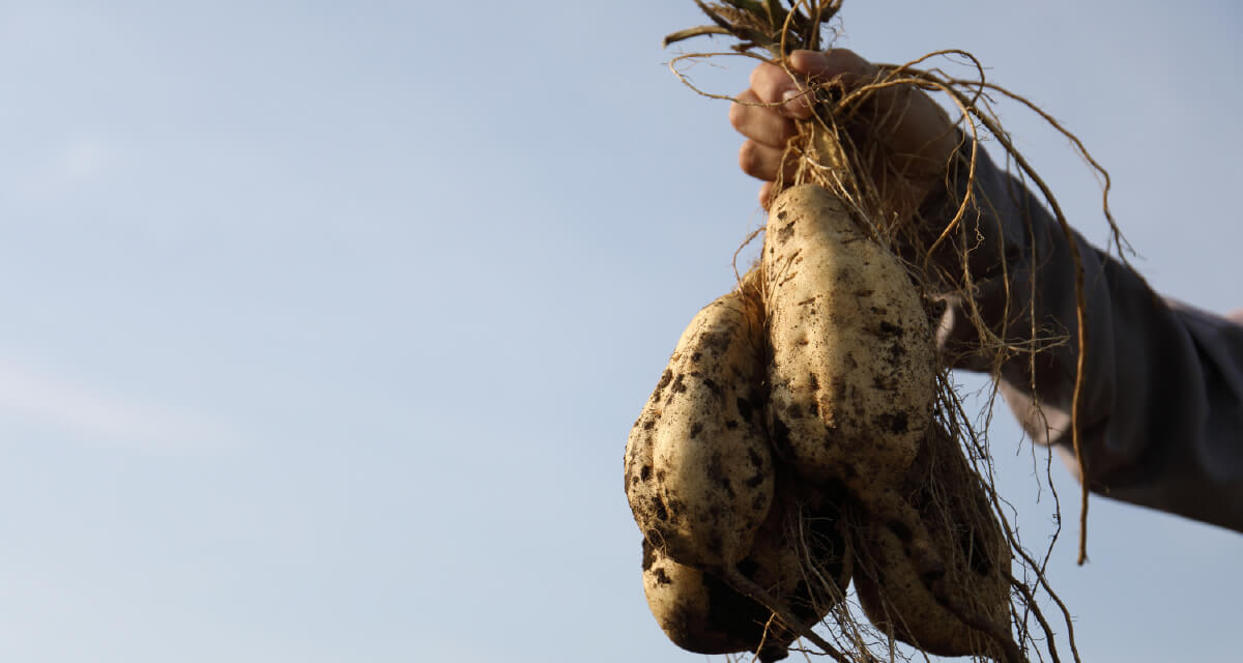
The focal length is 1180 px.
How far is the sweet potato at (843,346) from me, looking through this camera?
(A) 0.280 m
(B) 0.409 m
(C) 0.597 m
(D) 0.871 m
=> C
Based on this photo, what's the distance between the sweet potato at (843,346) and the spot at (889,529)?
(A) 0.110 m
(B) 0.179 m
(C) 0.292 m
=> A
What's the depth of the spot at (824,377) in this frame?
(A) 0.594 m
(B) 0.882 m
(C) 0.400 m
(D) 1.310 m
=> A
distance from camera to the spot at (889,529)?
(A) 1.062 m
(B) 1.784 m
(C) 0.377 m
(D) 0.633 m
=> D
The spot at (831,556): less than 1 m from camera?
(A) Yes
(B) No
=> A
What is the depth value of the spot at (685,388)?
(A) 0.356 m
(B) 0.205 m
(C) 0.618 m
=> C
